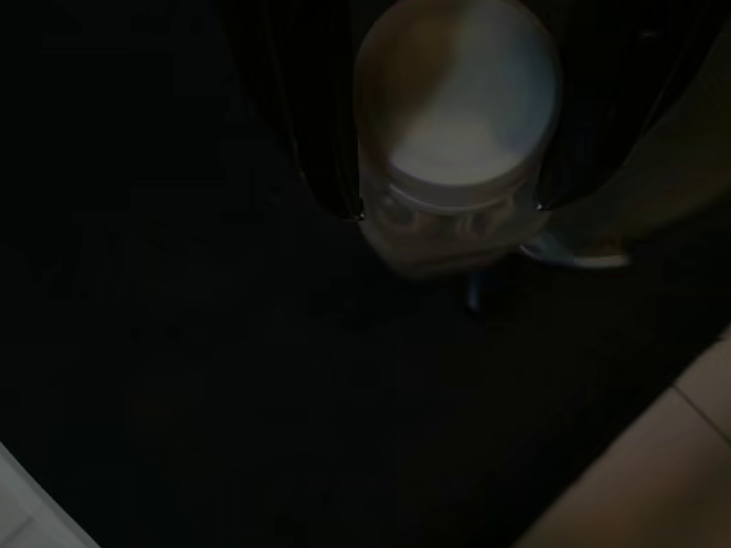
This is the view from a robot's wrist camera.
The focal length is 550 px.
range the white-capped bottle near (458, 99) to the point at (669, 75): 0.036 meters
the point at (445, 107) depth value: 0.098 meters
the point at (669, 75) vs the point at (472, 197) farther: the point at (472, 197)
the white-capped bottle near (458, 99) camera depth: 0.097 meters
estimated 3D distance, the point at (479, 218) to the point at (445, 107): 0.022 meters
